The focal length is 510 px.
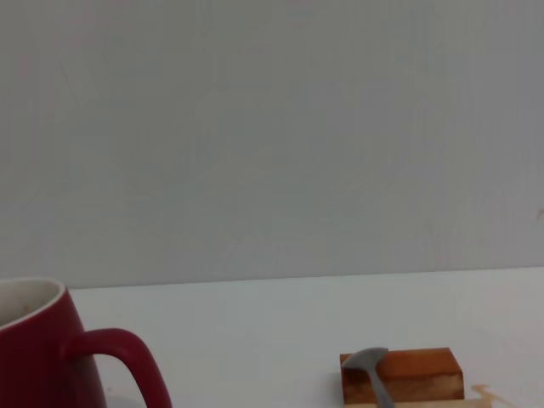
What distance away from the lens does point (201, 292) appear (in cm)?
45.5

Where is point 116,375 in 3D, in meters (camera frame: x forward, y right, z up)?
(0.334, -0.104, -0.110)

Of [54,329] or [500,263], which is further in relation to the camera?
[500,263]

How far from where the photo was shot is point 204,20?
0.41 m

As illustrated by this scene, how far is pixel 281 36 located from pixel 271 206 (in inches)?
5.51

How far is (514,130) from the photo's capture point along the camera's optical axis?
409 millimetres

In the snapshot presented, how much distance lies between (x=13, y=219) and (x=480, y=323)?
1.328 ft

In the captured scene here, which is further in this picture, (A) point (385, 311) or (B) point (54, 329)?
(A) point (385, 311)

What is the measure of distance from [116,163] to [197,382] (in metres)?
0.22

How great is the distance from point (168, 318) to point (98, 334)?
196mm

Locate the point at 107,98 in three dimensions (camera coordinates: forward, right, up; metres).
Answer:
(0.431, -0.142, 0.089)

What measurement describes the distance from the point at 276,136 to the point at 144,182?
124 millimetres

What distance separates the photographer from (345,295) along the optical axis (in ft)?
1.37

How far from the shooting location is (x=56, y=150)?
0.45m

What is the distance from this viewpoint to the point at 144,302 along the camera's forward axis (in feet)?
1.47

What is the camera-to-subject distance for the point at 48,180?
46.1cm

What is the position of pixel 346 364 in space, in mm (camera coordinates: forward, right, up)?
(278, 37, -85)

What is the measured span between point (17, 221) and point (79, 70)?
0.15 meters

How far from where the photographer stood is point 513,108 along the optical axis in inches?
15.90

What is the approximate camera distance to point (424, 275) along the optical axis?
1.455ft
